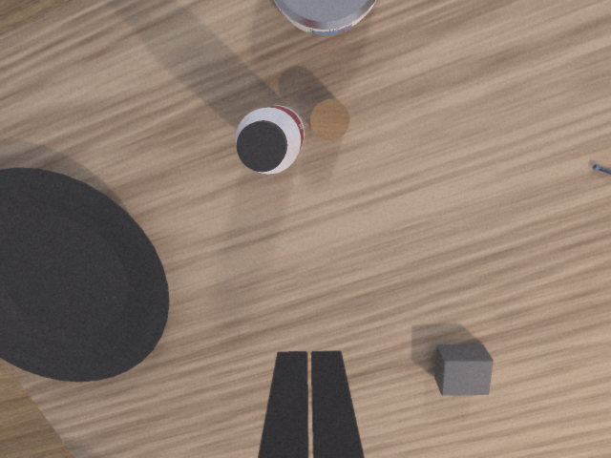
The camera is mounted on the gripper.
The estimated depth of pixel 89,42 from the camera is 0.300 m.
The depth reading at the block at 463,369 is 0.357 m.
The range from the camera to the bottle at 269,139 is 0.226 m.
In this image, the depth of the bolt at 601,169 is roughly 0.312 m.
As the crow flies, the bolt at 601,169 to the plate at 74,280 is 0.483 m.
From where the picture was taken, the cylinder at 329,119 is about 0.289 m away.
